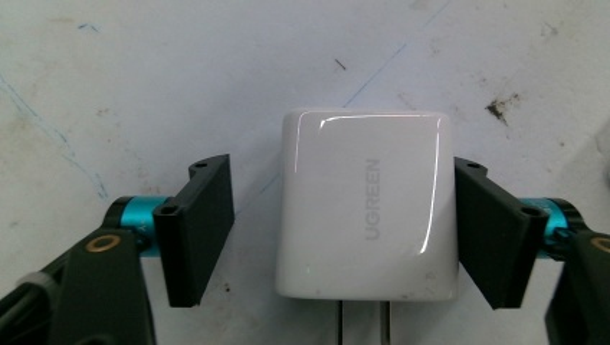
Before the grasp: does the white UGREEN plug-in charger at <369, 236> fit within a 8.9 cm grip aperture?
yes
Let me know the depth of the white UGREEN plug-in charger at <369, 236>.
around 7.6 cm
